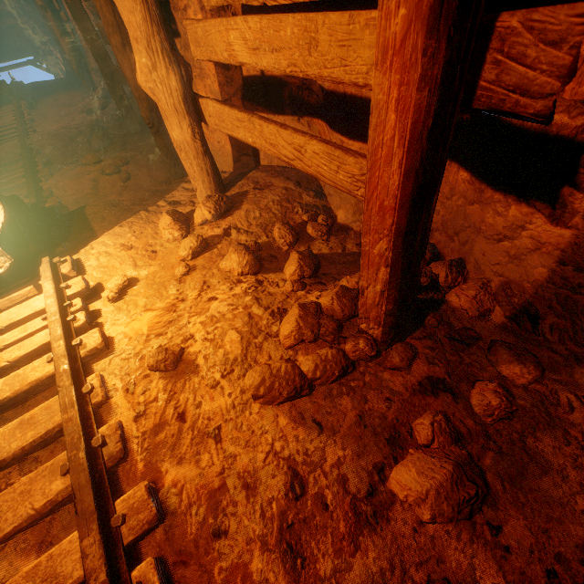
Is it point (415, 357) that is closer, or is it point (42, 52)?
point (415, 357)

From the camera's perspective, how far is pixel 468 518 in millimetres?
1271

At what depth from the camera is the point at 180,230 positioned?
3043 millimetres

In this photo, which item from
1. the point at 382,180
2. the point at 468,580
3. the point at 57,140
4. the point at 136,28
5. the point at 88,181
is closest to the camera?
the point at 382,180

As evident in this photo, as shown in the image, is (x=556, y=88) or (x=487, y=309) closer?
(x=556, y=88)

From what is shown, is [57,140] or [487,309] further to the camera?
[57,140]

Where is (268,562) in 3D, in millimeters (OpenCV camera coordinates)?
(-101, 1174, 1268)

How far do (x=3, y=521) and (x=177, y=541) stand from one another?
89 cm

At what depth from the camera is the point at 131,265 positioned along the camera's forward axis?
2.93m

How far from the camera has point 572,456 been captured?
134 cm

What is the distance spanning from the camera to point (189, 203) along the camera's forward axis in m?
3.59

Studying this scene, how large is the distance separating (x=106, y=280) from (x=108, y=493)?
6.54 feet

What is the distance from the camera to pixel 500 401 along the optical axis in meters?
1.47

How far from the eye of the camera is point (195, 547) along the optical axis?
1376 mm

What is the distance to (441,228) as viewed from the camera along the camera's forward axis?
7.50 feet

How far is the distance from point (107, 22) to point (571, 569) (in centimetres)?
519

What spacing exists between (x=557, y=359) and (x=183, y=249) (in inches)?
112

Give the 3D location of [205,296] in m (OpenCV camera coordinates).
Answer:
(-0.70, 0.03, 2.38)

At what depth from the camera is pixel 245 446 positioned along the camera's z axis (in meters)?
1.53

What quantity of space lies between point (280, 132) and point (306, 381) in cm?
159

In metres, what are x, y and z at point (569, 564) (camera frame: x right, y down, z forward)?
(1.11, 1.09, 1.17)

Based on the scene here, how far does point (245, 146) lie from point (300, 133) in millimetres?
2046

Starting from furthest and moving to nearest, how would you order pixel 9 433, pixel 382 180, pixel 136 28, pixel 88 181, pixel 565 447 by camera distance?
pixel 88 181, pixel 136 28, pixel 9 433, pixel 565 447, pixel 382 180
